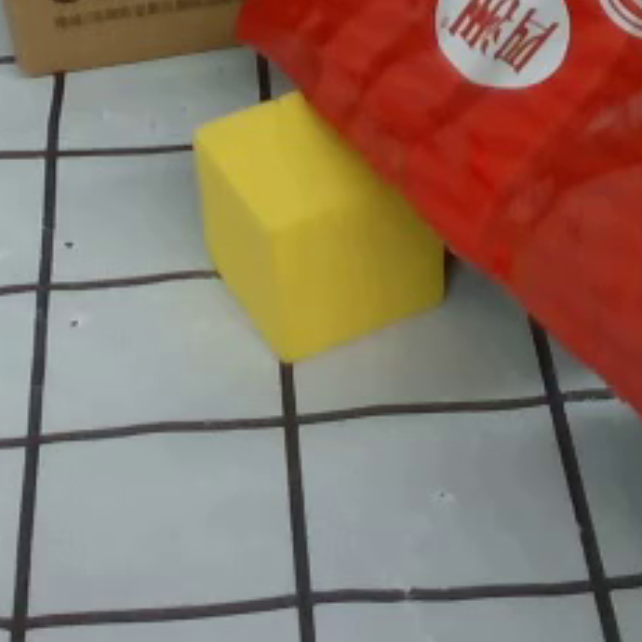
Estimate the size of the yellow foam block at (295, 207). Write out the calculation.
Actual size ≈ 4.9 cm
Endpoints: (232, 116), (378, 327)
Apparent size = √((378 − 232)² + (327 − 116)²) = 257 px
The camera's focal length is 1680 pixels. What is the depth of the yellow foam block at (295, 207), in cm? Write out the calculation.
Depth = focal length × actual size / apparent size = 1680 × 4.9 / 257 = 32.0 cm
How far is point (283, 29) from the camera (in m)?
0.333
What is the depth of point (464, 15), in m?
0.285
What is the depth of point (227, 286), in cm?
33.7
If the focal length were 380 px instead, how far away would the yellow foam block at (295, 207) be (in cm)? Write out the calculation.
Depth = focal length × actual size / apparent size = 380 × 4.9 / 257 = 7.2 cm
